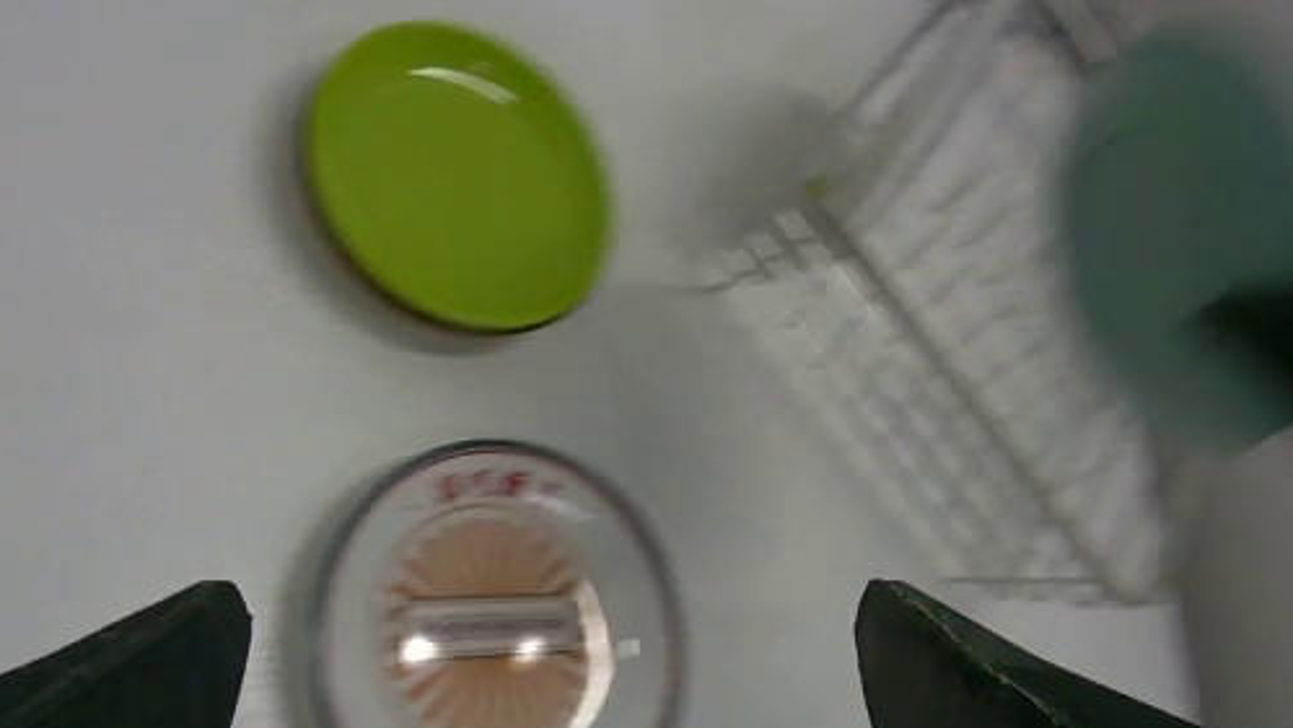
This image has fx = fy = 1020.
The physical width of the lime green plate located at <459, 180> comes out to 0.148 m.
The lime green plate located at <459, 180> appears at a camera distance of 0.469 m.
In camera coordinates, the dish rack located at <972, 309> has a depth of 0.691 m.
